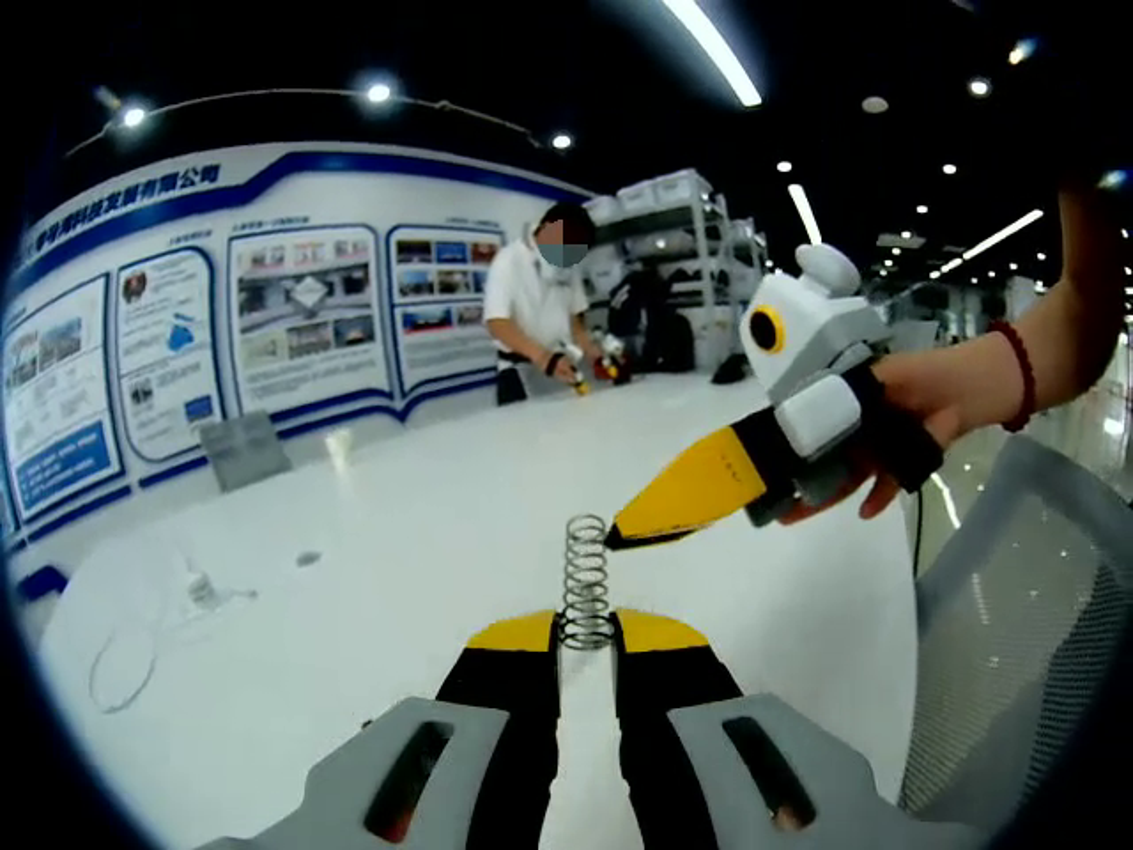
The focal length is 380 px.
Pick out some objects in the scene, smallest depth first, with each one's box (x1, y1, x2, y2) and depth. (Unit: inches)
white storage bin: [653, 168, 712, 207], 76.1 in
white storage bin: [618, 182, 659, 214], 85.8 in
white storage bin: [584, 197, 623, 225], 93.6 in
black backpack: [643, 306, 696, 374], 94.4 in
white storage bin: [588, 260, 627, 298], 103.3 in
white storage bin: [582, 244, 620, 271], 115.0 in

